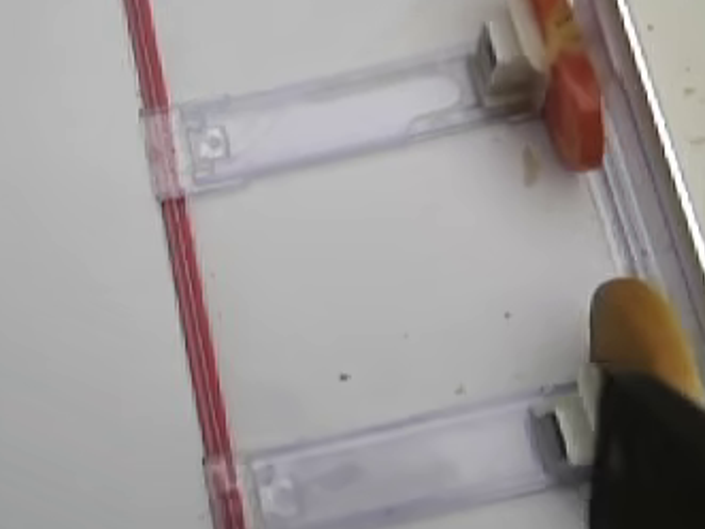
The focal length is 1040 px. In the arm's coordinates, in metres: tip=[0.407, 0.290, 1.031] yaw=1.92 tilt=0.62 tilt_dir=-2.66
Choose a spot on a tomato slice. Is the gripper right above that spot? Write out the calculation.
Tomato slice: at (574, 111)
Going straight down, the gripper lands at: (337, 458)
Gap right in the picture ≈ 0.082 m
Gap up in the picture ≈ 0.113 m
Picture right, in the arm's axes = (cos(yaw), sin(yaw)) = (cos(1.92), sin(1.92)) = (-0.342, 0.940)
Picture up, in the arm's axes = (-sin(yaw), cos(yaw)) = (-0.940, -0.342)
Move = gap right * picture right + gap up * picture up = 0.082 * (-0.342, 0.940) + 0.113 * (-0.940, -0.342) = (-0.134, 0.038) m
Goal = tip + move = (0.407, 0.290) + (-0.134, 0.038) = (0.273, 0.328) m
Length of the move = sqrt((-0.134)^2 + 0.038^2) = 0.139 m
Lined up (within 0.02 m)? 0.139 >= 0.02, so no
